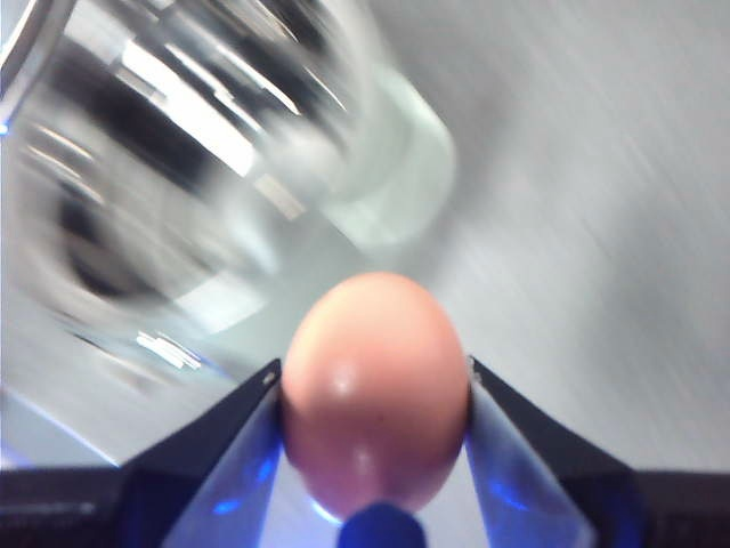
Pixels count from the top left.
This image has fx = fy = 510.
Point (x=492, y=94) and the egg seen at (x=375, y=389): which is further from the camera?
point (x=492, y=94)
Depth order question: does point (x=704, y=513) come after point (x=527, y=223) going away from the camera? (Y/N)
N
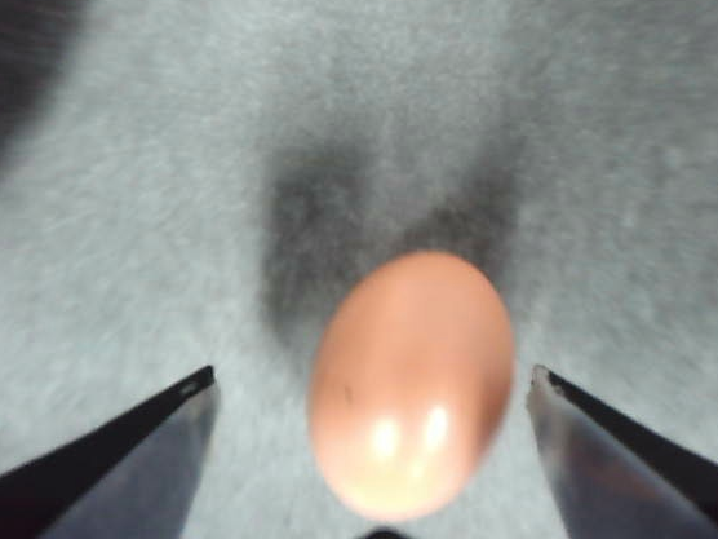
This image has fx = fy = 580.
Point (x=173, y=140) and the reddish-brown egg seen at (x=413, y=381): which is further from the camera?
point (x=173, y=140)
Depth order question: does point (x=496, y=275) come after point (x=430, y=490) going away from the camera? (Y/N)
Y
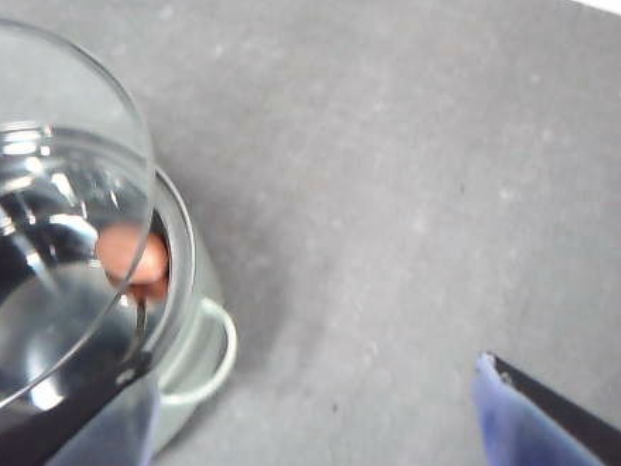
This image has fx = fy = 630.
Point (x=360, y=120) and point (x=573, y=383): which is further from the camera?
point (x=360, y=120)
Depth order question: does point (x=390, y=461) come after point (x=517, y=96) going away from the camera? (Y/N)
N
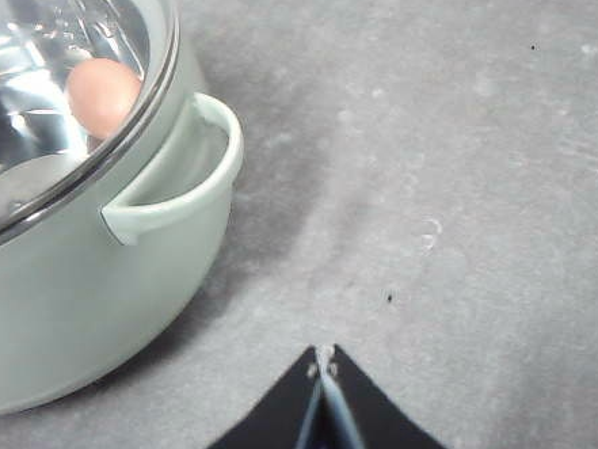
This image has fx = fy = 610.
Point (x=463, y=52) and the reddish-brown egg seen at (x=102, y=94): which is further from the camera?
point (x=463, y=52)
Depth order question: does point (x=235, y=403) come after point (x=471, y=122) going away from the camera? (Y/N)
N
